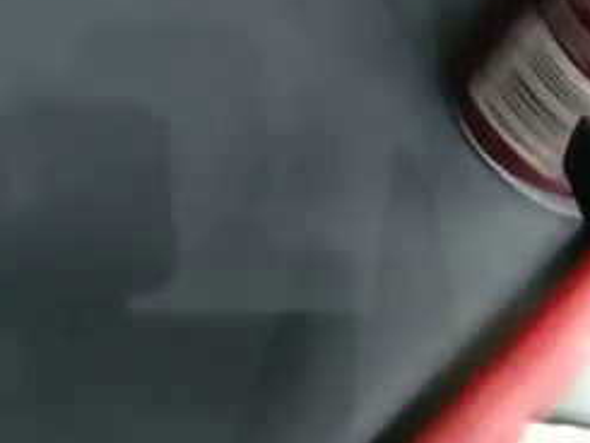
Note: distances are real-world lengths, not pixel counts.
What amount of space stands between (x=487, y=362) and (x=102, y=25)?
0.398ft

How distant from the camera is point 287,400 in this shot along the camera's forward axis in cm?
17.0

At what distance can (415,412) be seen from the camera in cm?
17.5

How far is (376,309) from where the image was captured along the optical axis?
0.179 metres

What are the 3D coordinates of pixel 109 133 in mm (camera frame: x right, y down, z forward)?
(-45, -21, 183)

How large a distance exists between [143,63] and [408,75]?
6.6 centimetres

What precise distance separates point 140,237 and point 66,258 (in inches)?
0.68

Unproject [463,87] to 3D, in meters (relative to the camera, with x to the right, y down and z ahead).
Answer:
(0.039, -0.032, 0.192)

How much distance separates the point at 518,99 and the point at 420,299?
0.048 m

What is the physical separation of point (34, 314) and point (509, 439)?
0.113 metres

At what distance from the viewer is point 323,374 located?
0.173 meters

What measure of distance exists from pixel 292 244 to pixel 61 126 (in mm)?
61

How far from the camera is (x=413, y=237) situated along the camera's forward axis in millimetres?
185

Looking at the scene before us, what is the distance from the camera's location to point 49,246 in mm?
172

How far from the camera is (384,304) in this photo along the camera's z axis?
0.179 metres

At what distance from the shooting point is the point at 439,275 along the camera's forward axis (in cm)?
18.3

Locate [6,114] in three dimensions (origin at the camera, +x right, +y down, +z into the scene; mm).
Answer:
(-69, -25, 180)

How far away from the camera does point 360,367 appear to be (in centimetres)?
17.4
